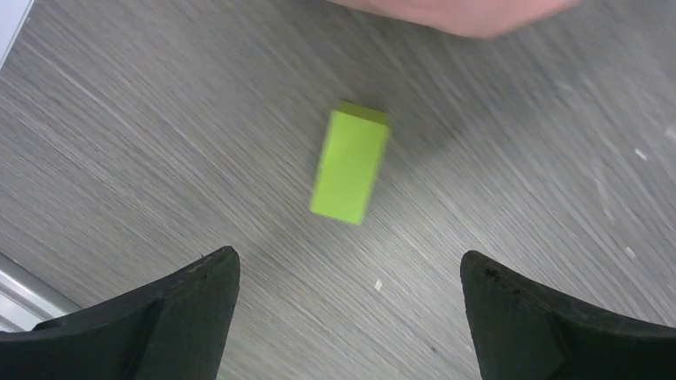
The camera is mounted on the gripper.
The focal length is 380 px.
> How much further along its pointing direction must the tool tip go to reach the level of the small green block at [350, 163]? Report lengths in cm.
4.3 cm
